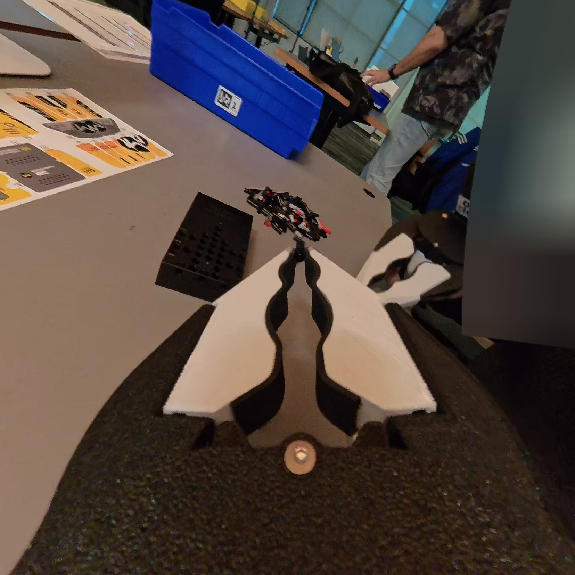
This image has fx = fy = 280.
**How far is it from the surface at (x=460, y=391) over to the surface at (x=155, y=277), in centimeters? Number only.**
20.3

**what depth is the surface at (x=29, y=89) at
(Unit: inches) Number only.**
11.2

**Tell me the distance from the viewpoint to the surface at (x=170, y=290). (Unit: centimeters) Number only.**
21.0

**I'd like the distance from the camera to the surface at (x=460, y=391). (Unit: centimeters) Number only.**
6.7

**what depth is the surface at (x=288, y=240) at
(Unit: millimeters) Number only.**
332

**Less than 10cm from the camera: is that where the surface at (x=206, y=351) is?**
yes

